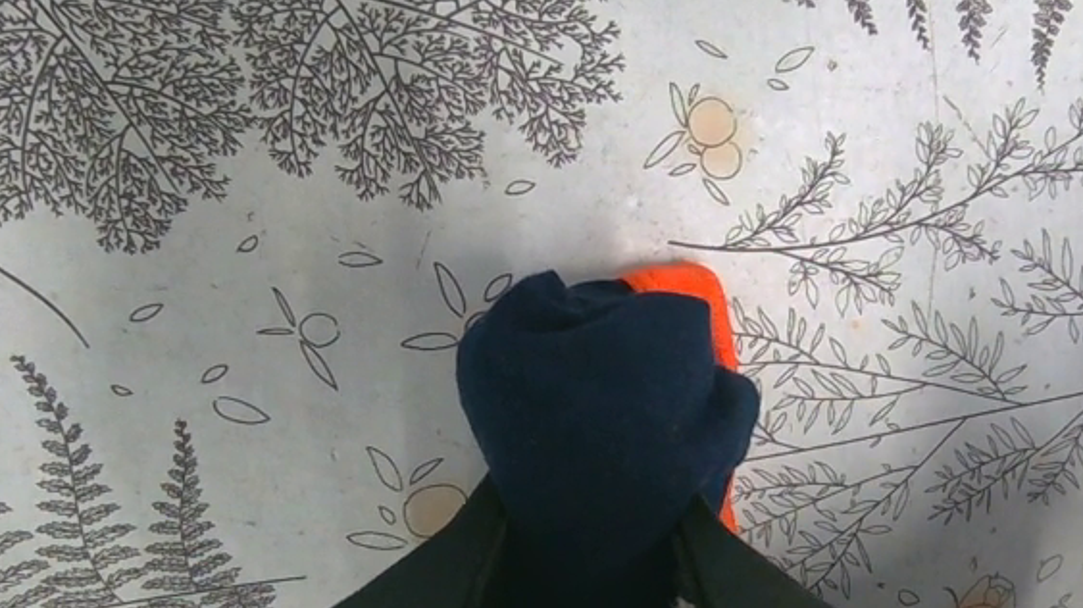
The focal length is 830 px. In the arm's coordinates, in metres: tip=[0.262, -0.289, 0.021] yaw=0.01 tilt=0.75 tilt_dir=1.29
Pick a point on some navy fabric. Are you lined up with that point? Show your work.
Navy fabric: at (612, 414)
Going straight down, the gripper lands at: (571, 450)
Error right in the picture ≈ -0.007 m (as if seen from straight overhead; perspective puts the point's pixel right of the landing spot)
Error up in the picture ≈ 0.020 m
Picture right, in the arm's axes = (cos(yaw), sin(yaw)) = (cos(0.01), sin(0.01)) = (1.000, 0.010)
Picture up, in the arm's axes = (-sin(yaw), cos(yaw)) = (-0.010, 1.000)
Move = error right × picture right + error up × picture up = -0.007 × (1.000, 0.010) + 0.020 × (-0.010, 1.000) = (-0.007, 0.020) m
New position = tip + move = (0.262, -0.289) + (-0.007, 0.020) = (0.255, -0.269) m
Length of the move = √((-0.007)² + 0.020²) = 0.021 m
Lined up (within 0.02 m)? 0.021 ≥ 0.02, so no
